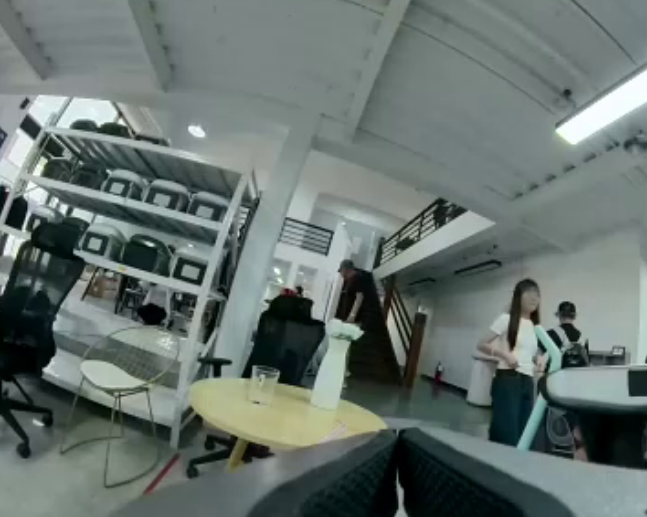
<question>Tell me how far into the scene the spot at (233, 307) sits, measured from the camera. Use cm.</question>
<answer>218.0</answer>
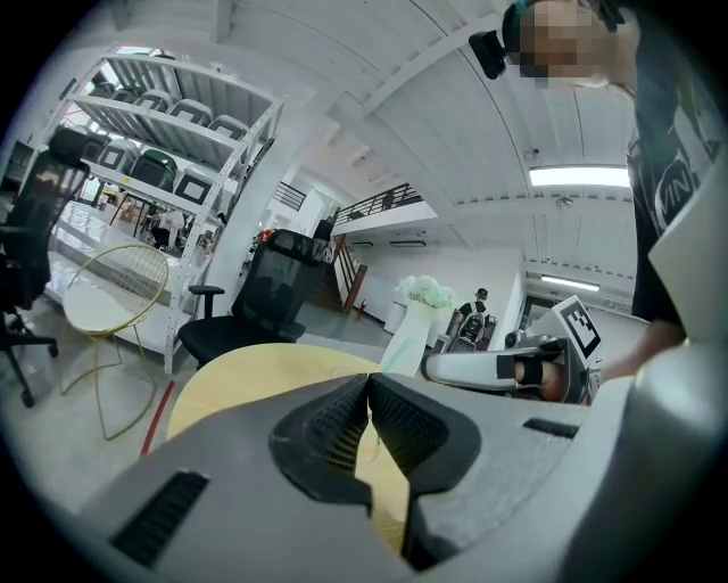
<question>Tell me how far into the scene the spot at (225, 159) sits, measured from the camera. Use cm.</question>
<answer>83.7</answer>
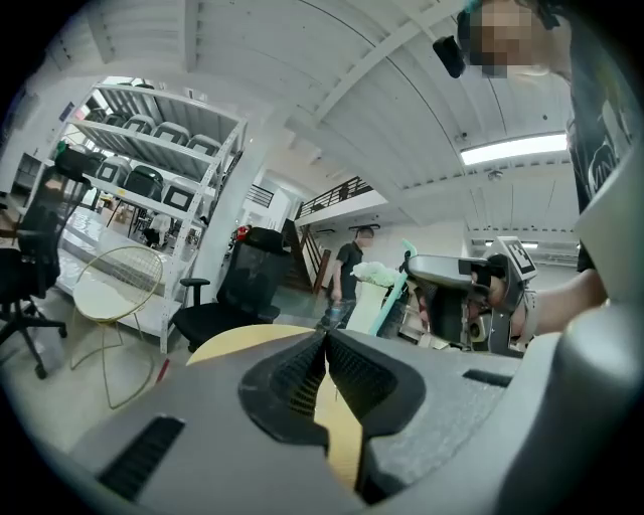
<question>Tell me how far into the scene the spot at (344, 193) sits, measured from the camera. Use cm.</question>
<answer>486.0</answer>
